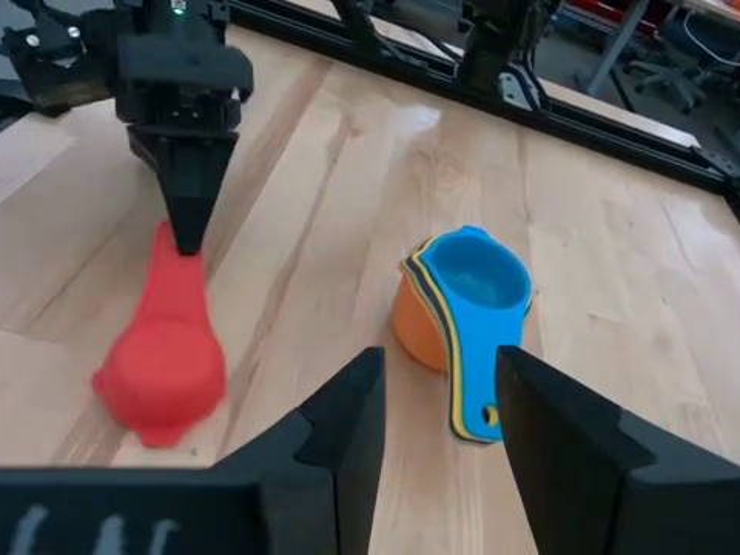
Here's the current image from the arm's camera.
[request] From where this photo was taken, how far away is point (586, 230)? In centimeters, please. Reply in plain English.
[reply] In this image, the depth of point (586, 230) is roughly 48.5 cm.
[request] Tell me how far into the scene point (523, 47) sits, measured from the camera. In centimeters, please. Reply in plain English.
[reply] The range from the camera to point (523, 47) is 56.6 cm.
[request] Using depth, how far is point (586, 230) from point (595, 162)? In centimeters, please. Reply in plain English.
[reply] The actual distance between point (586, 230) and point (595, 162) is close to 15.6 cm.
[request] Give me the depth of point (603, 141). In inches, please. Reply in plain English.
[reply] The distance from the camera to point (603, 141) is 24.1 in.
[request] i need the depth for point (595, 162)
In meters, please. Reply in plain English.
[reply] The camera sees point (595, 162) at a depth of 0.594 m.
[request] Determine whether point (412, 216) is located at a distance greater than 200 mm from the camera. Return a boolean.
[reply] True
